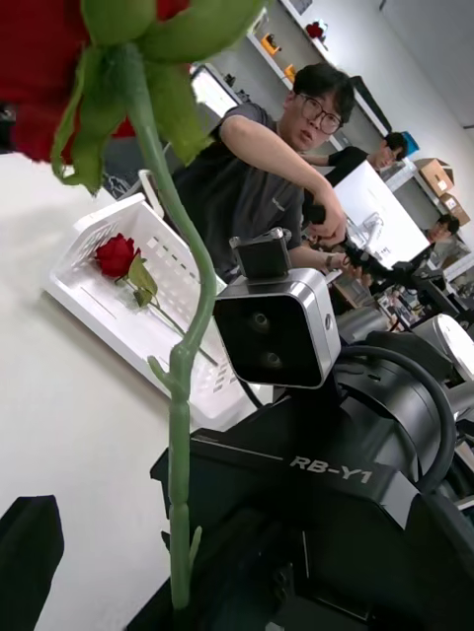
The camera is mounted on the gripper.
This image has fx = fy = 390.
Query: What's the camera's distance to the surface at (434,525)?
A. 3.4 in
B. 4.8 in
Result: A. 3.4 in
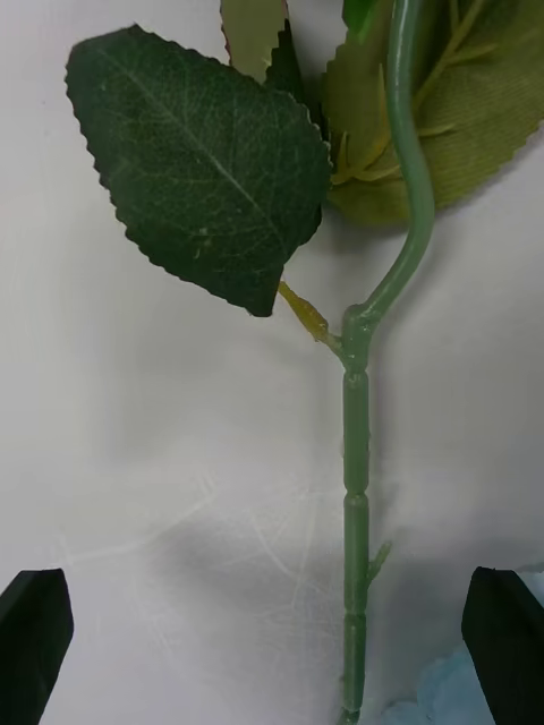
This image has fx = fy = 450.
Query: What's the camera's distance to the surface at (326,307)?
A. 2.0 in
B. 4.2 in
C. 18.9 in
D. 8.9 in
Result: B. 4.2 in
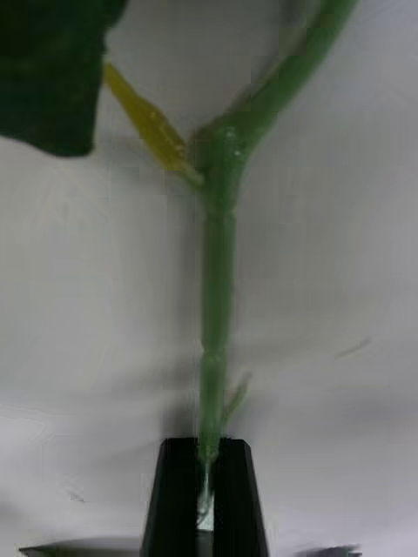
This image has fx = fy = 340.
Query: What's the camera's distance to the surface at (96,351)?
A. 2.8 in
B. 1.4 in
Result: A. 2.8 in
